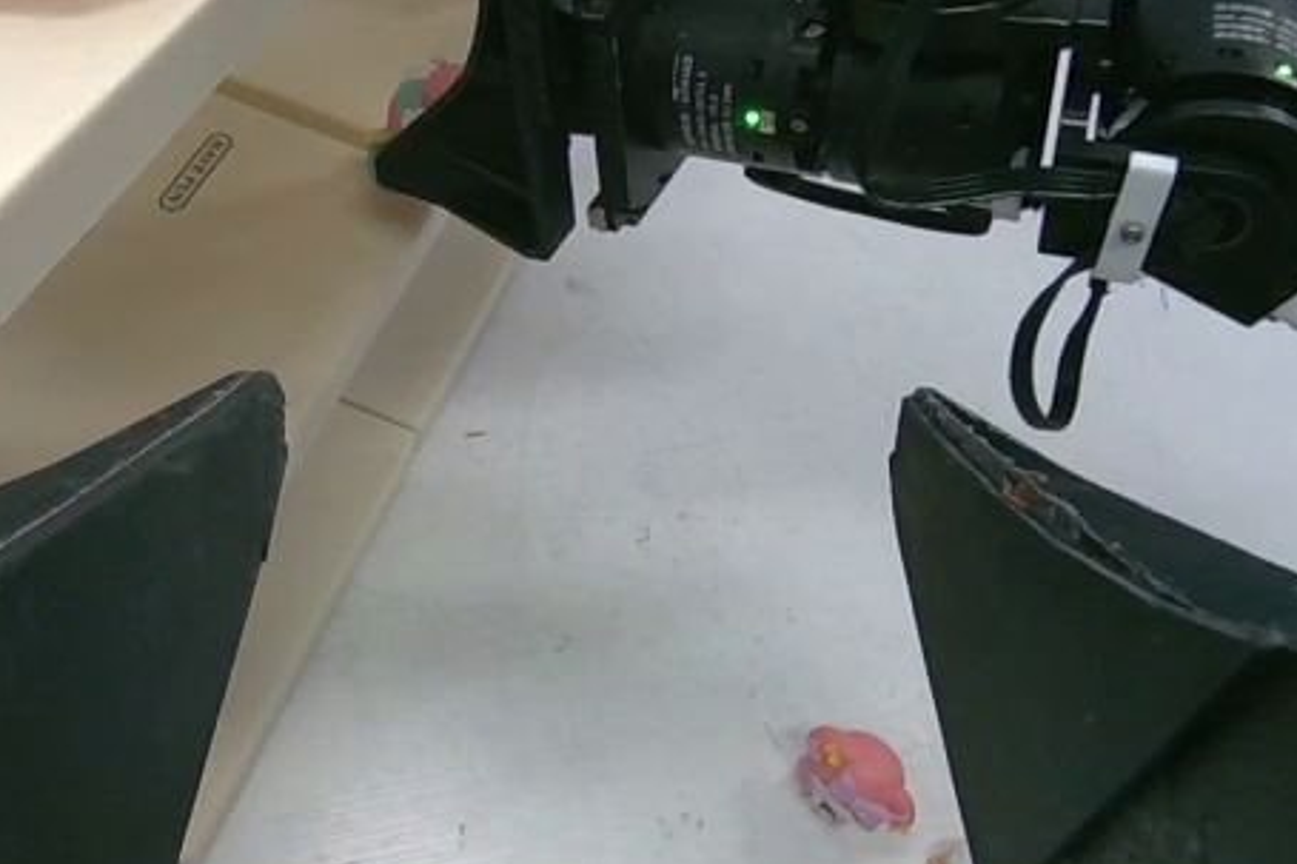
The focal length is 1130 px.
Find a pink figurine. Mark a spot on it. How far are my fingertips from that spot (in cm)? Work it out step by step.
Where the fingertips would meet: at (583, 407), depth ≈ 14.9 cm
Pink figurine: at (850, 777), depth ≈ 51.5 cm
Ahead = object depth - fingertip depth = 51.5 - 14.9 = 36.6 cm
Right of the fingertips ≈ 11.1 cm
Down from the fingertips ≈ 21.3 cm
Straight-line distance = sqrt(ahead^2 + right^2 + down^2) = sqrt(36.6^2 + 11.1^2 + 21.3^2) = 43.8 cm
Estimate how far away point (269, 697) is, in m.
0.512
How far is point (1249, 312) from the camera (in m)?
0.288
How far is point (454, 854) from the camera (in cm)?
51.2
